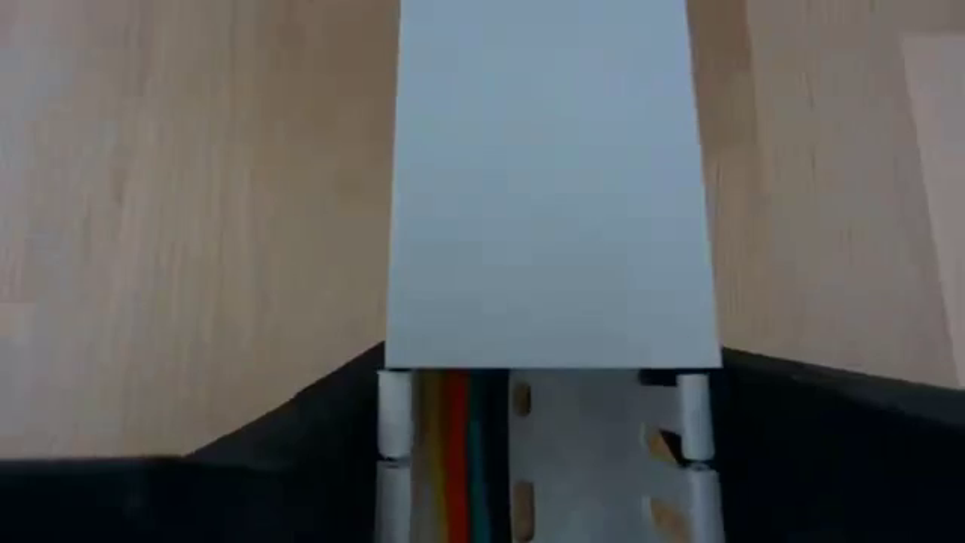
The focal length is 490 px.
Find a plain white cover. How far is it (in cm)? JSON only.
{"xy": [551, 269], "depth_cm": 7.6}
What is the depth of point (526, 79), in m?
0.083
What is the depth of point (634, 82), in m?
0.080
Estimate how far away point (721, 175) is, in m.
0.132
